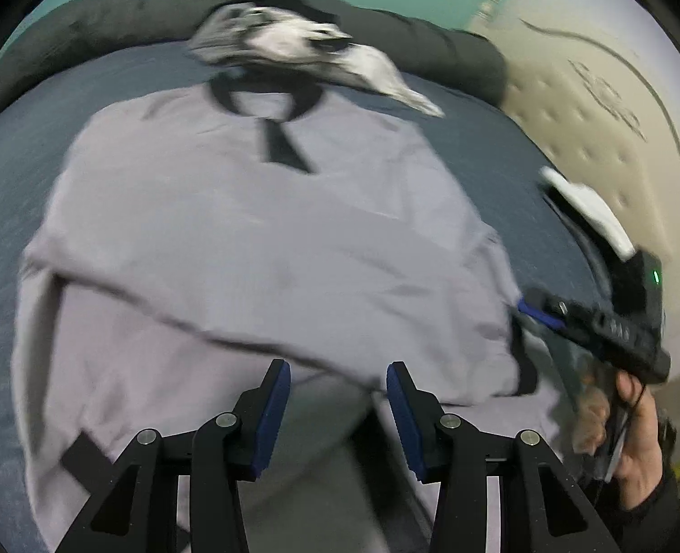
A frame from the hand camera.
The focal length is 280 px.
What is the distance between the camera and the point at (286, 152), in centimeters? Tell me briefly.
The point at (286, 152) sits 28.9 centimeters from the camera.

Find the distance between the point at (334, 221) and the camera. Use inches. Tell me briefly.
The distance from the camera to the point at (334, 221) is 9.9 inches.

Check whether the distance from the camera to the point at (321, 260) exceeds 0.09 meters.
yes

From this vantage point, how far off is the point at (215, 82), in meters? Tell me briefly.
The distance from the camera to the point at (215, 82) is 0.317 meters.

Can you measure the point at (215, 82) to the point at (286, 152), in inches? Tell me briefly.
From the point at (215, 82) to the point at (286, 152) it is 7.9 inches.

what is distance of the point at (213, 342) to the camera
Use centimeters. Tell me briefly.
From the viewpoint of this photo, the point at (213, 342) is 16.3 centimeters away.

